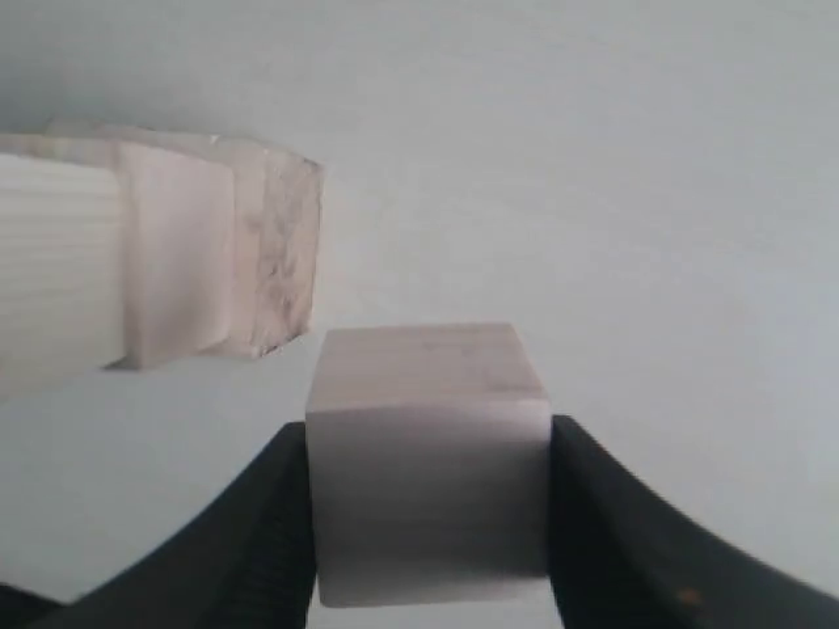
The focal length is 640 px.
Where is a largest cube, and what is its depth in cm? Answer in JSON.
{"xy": [429, 416], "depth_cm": 10.6}
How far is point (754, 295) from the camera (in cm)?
28.5
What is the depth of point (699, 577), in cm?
6.9
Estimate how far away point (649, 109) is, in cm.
28.1
